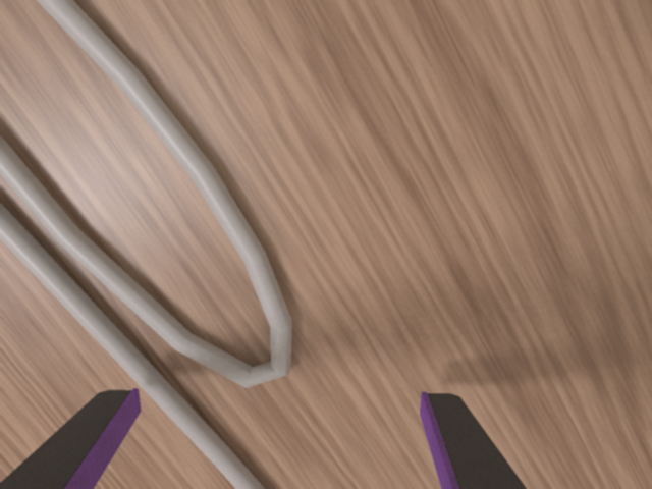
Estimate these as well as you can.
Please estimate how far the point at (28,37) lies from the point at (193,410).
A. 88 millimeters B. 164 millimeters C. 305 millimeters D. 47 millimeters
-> A
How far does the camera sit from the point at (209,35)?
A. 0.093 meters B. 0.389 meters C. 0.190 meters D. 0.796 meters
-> A
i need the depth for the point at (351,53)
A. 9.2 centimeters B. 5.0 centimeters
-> A
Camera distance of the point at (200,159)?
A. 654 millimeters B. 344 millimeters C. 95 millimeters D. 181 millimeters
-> C
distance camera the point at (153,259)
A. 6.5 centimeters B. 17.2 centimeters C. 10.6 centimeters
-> C
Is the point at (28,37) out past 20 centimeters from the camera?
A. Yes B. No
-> B
